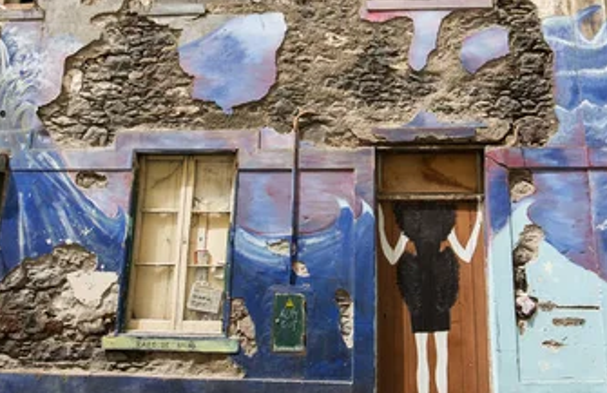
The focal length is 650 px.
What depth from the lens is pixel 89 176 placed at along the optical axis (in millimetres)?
6337

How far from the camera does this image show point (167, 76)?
21.0ft

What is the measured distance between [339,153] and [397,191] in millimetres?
650

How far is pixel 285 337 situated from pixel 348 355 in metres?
0.57

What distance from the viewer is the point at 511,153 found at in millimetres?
5743

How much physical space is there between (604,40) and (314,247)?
3.36 metres

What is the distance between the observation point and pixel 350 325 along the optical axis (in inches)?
225

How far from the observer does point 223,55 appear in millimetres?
6351

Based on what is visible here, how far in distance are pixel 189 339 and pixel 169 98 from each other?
2.28 m

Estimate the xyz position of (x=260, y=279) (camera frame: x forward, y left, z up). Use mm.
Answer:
(5917, 378, -736)

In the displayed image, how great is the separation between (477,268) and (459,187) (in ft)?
2.50

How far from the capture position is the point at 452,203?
5944 mm

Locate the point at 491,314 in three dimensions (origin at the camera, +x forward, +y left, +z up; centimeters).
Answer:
(557, -164, -101)

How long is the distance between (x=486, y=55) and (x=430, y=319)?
2.52 metres

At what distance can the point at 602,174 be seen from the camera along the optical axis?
5.60 meters

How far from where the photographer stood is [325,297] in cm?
580

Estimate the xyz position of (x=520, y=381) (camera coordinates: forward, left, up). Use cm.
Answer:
(542, -183, -154)

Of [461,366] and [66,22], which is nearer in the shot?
[461,366]

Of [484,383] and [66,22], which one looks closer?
[484,383]

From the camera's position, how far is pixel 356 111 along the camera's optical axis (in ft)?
19.8
